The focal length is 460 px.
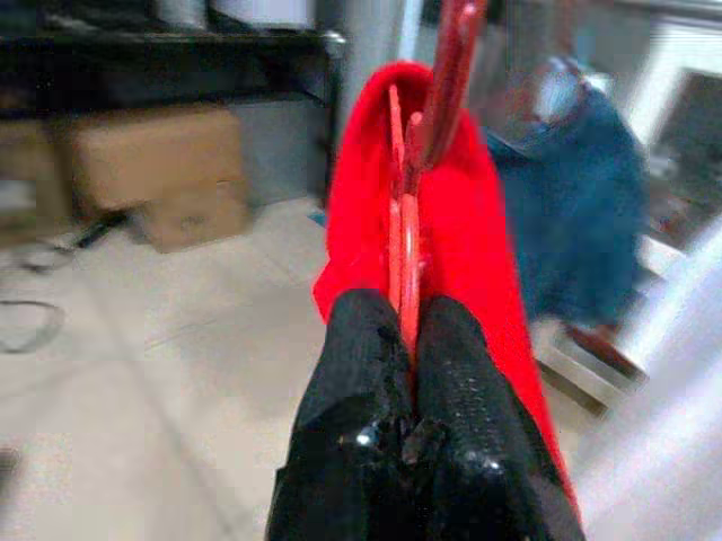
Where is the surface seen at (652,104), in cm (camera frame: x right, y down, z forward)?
(55.2, -30.6, 84.8)

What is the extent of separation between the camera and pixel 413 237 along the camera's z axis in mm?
94

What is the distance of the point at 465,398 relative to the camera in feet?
0.202

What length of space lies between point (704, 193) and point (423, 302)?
106.6 centimetres

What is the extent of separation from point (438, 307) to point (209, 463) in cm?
94.1

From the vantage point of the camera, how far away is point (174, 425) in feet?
3.094

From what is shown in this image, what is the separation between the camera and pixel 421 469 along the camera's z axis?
0.188ft

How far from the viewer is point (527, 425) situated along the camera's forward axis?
0.063 metres

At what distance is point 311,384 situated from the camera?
0.067 meters

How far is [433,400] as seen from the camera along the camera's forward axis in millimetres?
63

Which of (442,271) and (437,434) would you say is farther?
(442,271)

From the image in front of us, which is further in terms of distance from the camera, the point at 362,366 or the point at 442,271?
the point at 442,271

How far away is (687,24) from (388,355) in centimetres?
101.7

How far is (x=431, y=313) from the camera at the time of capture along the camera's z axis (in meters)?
0.084

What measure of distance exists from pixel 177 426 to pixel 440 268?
0.971 m

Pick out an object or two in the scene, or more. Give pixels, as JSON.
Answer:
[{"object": "red hanger", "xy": [407, 237]}]

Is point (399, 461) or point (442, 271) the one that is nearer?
point (399, 461)

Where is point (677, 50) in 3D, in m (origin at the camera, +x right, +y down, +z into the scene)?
(0.566, -0.385, 0.803)
